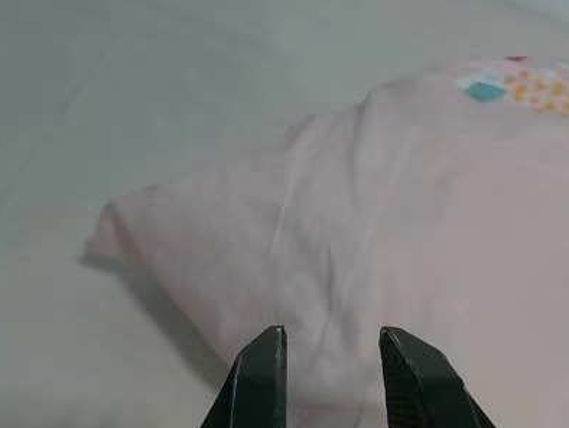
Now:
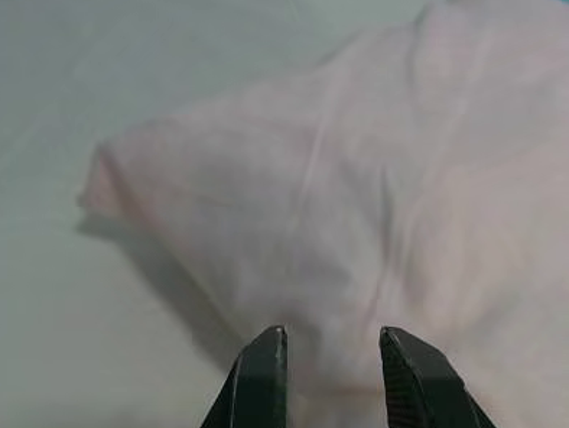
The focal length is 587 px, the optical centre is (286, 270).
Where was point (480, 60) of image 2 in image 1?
[404, 151]
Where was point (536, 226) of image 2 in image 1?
[434, 289]
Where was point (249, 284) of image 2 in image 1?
[229, 322]
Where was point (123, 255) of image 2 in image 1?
[119, 282]
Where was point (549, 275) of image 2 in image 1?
[440, 326]
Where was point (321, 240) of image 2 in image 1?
[283, 294]
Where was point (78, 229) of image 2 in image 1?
[80, 258]
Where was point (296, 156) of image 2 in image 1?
[265, 227]
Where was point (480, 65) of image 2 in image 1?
[404, 157]
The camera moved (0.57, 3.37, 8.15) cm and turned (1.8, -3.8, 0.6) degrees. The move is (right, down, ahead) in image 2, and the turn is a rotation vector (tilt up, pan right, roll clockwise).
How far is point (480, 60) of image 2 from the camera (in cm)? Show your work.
Same point in image 1: (404, 151)
Lens distortion: small
Corrected for the turn = (404, 151) rotated by (-1.8, 3.8, -0.6) degrees = (443, 167)
Disparity in y = 167 - 60 = 107 px
Pixels from centre = 167 - 270 = -103 px
Depth = (focal length · move down - pixels from centre · move ahead) / disparity = (587 · 3.37 - (-103) · 8.15) / 107 = (1978.19 - (-839.45)) / 107 = 2817.64 / 107 = 26.3 cm
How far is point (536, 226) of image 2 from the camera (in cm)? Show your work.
Same point in image 1: (434, 289)
Lens distortion: small
Corrected for the turn = (434, 289) rotated by (-1.8, 3.8, -0.6) degrees = (477, 306)
Disparity in y = 306 - 226 = 80 px
Pixels from centre = 306 - 270 = 36 px
Depth = (focal length · move down - pixels from centre · move ahead) / disparity = (587 · 3.37 - 36 · 8.15) / 80 = (1978.19 - 293.4) / 80 = 1684.79 / 80 = 21.1 cm
